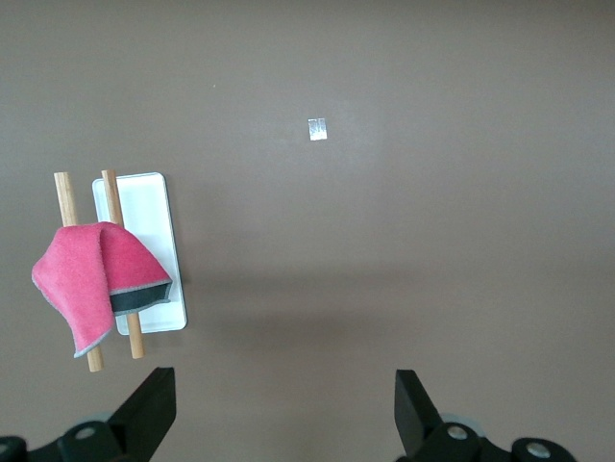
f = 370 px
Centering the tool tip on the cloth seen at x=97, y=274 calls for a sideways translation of 0.233m to the left.
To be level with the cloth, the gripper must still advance 0.257m.
